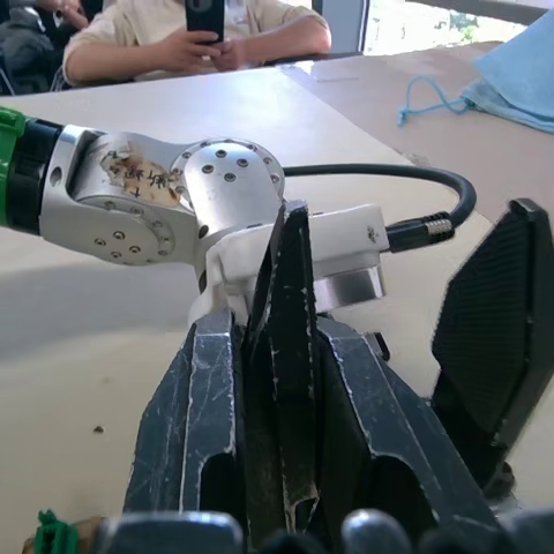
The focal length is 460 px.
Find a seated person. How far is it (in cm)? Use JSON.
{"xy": [142, 55], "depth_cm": 92.1}
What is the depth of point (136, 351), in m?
0.231
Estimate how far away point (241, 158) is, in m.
0.226
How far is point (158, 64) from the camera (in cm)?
92.2
